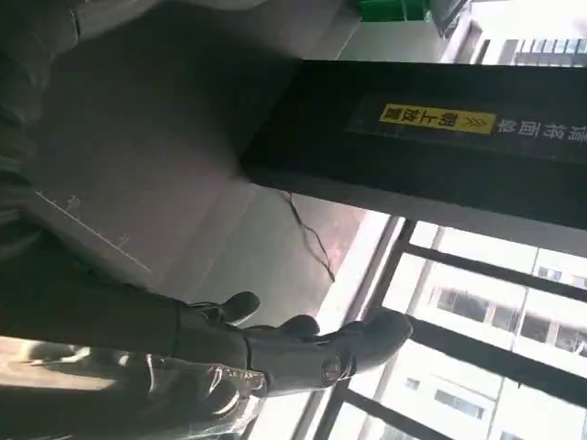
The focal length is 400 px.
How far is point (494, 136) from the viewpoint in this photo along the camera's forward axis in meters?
0.293

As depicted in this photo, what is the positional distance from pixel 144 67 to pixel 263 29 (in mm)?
149

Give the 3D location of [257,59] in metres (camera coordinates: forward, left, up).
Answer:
(0.387, 0.035, 0.156)

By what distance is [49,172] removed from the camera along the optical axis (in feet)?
0.781

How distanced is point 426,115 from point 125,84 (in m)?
0.233

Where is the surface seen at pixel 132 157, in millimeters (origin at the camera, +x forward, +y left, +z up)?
(286, 115, 45)

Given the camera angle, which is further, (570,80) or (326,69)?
(326,69)

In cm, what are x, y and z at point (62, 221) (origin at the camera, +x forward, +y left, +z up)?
(25.0, 14.3, -0.1)

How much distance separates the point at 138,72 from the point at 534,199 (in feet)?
0.926

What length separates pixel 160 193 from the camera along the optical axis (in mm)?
316

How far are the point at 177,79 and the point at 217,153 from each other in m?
0.077

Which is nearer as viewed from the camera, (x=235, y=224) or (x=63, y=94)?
(x=63, y=94)

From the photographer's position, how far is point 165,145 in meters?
0.311

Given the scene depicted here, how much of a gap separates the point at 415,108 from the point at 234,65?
0.543ft

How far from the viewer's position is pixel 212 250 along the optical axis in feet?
1.255

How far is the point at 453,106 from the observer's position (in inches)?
12.70

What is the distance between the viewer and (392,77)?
1.209 ft

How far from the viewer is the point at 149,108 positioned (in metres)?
0.293

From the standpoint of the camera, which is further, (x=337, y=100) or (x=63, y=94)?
(x=337, y=100)

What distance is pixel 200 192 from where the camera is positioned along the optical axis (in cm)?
35.5

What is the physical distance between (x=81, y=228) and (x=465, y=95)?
0.307 m
